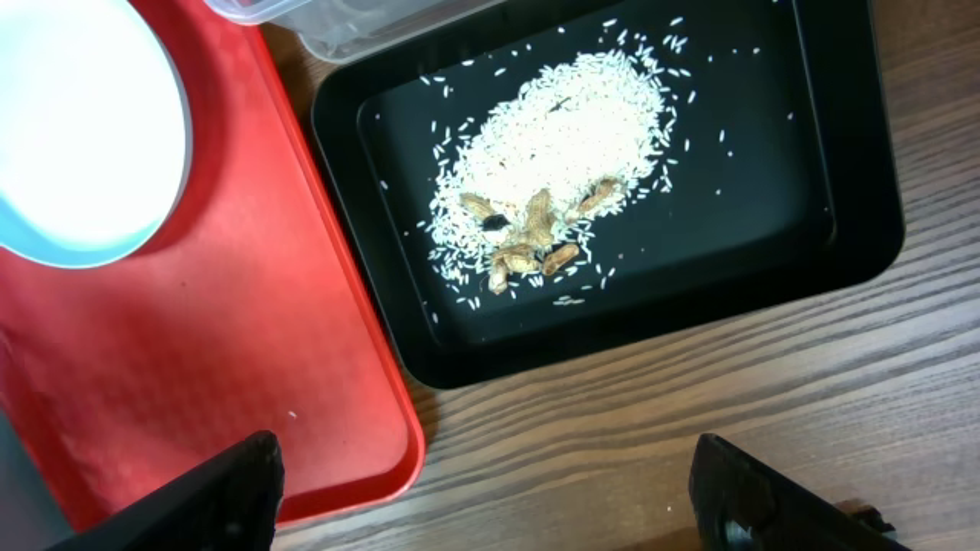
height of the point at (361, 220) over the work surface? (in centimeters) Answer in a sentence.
It's 2.3 centimeters up.

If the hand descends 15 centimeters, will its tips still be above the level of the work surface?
yes

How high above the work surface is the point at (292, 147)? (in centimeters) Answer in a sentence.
It's 0.0 centimeters up.

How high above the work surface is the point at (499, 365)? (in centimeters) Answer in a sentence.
It's 1.6 centimeters up.

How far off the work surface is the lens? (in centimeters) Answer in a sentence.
The camera is at 30.1 centimeters.

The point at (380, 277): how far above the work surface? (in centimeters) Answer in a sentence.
Its height is 2.6 centimeters.

